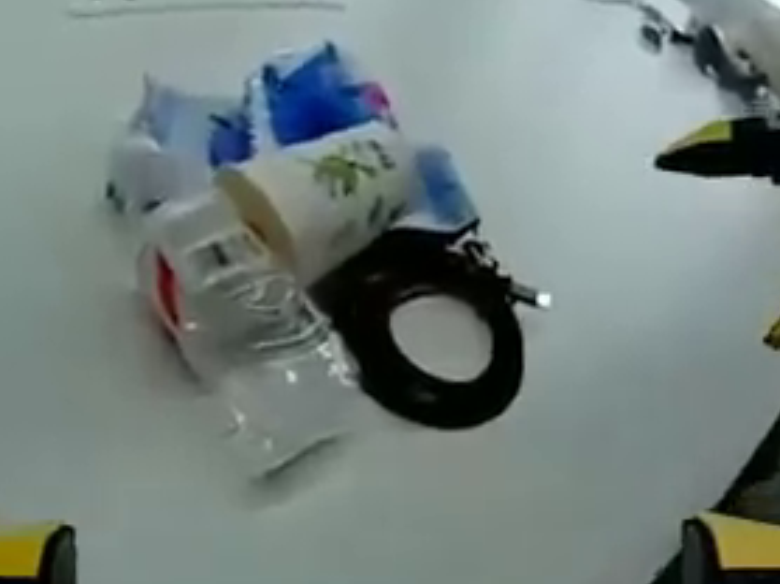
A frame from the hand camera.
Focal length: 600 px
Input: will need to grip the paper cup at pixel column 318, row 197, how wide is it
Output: 54 mm
